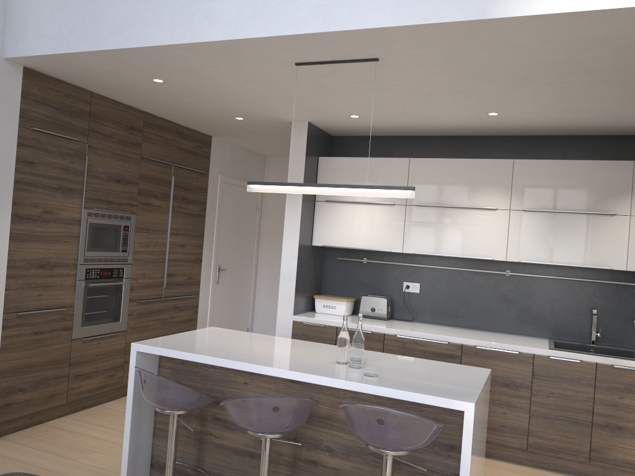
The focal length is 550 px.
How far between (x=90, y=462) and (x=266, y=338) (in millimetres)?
1338

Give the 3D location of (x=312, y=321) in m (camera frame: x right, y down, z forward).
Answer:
(-0.04, 0.69, 4.57)

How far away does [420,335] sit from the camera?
13.9 feet

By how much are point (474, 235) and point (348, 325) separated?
4.06 feet

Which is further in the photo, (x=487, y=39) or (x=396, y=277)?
(x=396, y=277)

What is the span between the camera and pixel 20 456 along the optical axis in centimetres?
344

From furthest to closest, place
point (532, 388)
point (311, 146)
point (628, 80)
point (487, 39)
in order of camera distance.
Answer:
1. point (311, 146)
2. point (532, 388)
3. point (628, 80)
4. point (487, 39)

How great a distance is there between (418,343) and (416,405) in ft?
5.37

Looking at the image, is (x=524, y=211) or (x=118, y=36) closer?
(x=118, y=36)

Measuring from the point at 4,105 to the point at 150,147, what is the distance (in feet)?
4.68

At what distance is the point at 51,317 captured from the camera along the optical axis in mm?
3998

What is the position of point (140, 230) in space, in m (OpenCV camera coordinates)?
(-1.55, -0.06, 4.81)

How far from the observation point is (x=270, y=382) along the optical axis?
9.59 feet

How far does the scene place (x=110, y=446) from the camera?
3709 mm

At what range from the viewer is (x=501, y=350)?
13.1 feet

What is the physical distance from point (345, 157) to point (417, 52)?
6.59ft

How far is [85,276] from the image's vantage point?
14.0 ft

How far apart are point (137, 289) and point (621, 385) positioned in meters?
3.83

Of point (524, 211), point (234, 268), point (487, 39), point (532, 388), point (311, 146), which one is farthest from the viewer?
point (234, 268)

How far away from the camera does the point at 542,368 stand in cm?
389

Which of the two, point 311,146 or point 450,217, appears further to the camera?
point 311,146

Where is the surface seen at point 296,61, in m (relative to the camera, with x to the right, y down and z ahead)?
(-0.12, -1.01, 3.12)

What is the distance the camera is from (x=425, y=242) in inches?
178
